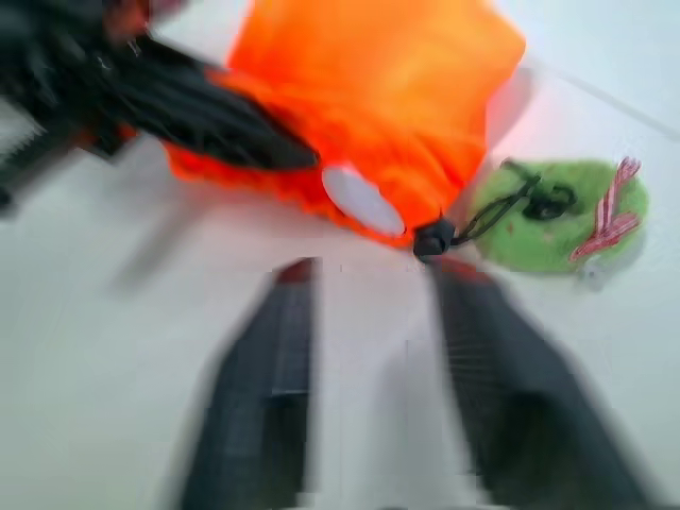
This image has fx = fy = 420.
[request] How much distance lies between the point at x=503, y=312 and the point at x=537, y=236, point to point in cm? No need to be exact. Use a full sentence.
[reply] The real-world distance between the point at x=503, y=312 and the point at x=537, y=236 is approximately 11 cm.
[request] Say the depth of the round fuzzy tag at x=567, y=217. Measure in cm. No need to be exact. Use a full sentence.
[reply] From where the picture was taken, the round fuzzy tag at x=567, y=217 is about 17 cm away.
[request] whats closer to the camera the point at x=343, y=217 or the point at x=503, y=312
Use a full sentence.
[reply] Looking at the point at x=343, y=217 and the point at x=503, y=312, what sits nearer the lens is the point at x=503, y=312.
